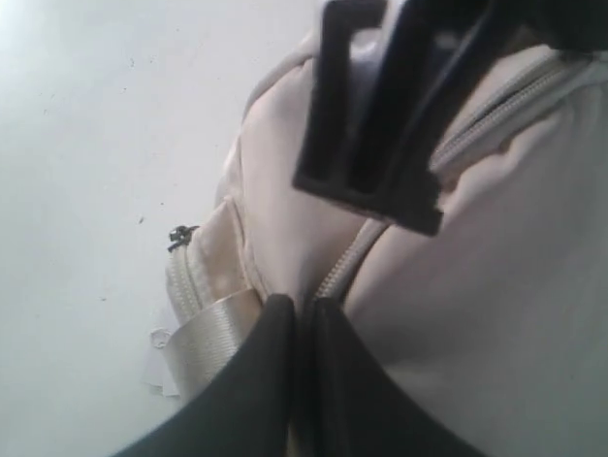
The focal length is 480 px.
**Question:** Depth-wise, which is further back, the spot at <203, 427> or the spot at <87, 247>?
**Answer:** the spot at <87, 247>

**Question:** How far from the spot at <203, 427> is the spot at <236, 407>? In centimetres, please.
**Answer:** about 0.7 centimeters

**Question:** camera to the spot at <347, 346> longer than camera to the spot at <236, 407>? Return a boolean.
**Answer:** true

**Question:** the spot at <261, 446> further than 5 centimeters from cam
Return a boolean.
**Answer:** true

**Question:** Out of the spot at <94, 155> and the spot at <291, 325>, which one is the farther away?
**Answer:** the spot at <94, 155>

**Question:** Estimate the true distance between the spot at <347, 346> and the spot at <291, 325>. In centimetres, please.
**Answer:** about 1.5 centimeters

